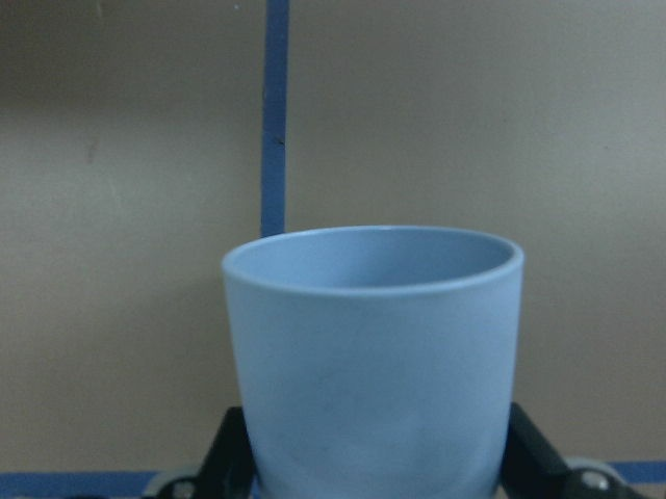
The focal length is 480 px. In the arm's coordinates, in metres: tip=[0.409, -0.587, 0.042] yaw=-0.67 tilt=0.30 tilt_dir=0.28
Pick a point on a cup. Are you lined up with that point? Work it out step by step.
Cup: at (375, 353)
Going straight down, the gripper lands at: (370, 423)
Offset right in the picture ≈ -0.006 m
Offset up in the picture ≈ 0.026 m
Picture right, in the arm's axes = (cos(yaw), sin(yaw)) = (cos(-0.67), sin(-0.67)) = (0.784, -0.621)
Picture up, in the arm's axes = (-sin(yaw), cos(yaw)) = (0.621, 0.784)
Move = offset right × picture right + offset up × picture up = -0.006 × (0.784, -0.621) + 0.026 × (0.621, 0.784) = (0.011, 0.024) m
Goal = tip + move = (0.409, -0.587) + (0.011, 0.024) = (0.420, -0.563) m
Length of the move = √(0.011² + 0.024²) = 0.026 m
Lined up (within 0.02 m)? 0.026 ≥ 0.02, so no
